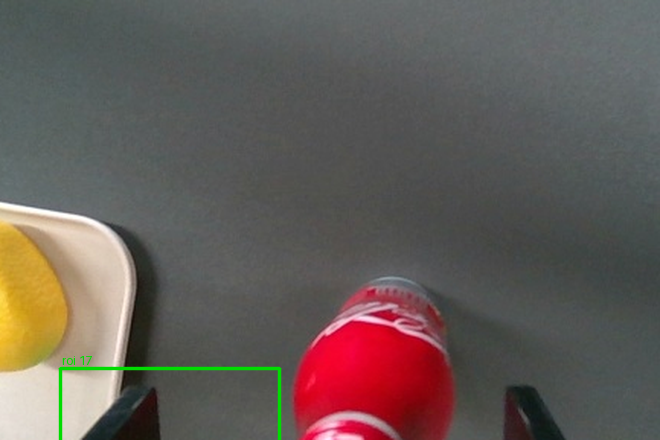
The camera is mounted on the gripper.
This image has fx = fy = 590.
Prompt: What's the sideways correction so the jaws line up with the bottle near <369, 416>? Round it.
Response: right 1 centimeter

